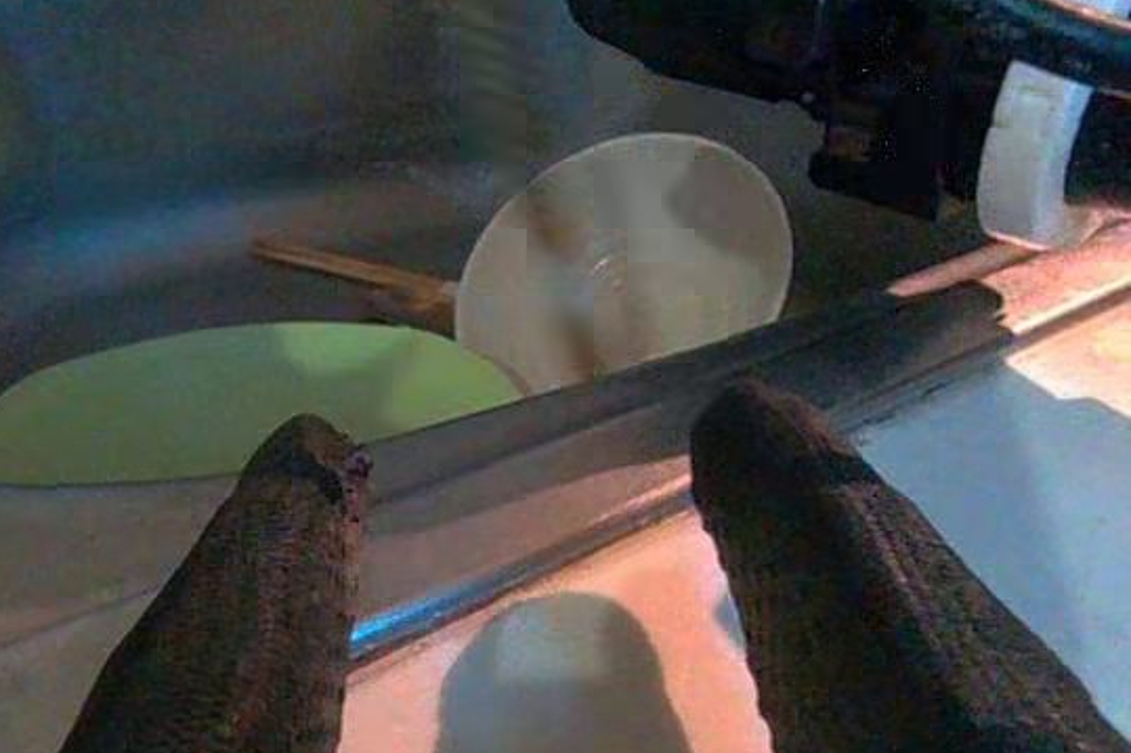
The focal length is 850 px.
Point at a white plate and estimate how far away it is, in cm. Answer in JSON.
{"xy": [628, 271], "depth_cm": 41.3}
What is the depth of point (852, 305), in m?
0.182
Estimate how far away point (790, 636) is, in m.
0.076
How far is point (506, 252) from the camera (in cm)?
43.2
